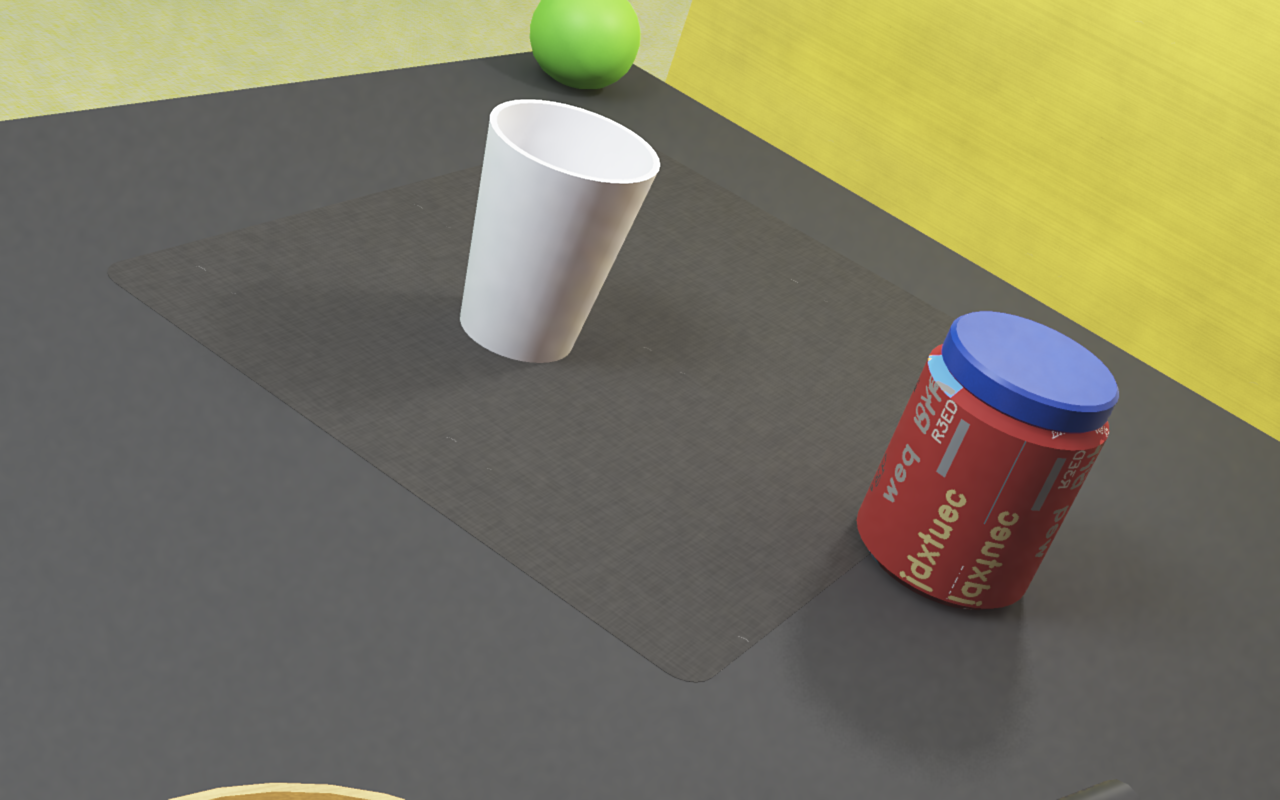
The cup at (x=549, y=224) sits 32 inches from the camera.
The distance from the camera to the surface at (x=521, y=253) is 33 inches.
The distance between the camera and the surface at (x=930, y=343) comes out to 41 inches.
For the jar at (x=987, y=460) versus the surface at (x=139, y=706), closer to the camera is the surface at (x=139, y=706).
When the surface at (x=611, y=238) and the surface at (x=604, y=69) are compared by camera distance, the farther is the surface at (x=604, y=69).
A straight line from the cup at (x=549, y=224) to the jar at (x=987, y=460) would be 9 inches long.
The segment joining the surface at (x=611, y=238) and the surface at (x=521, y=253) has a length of 2 inches.
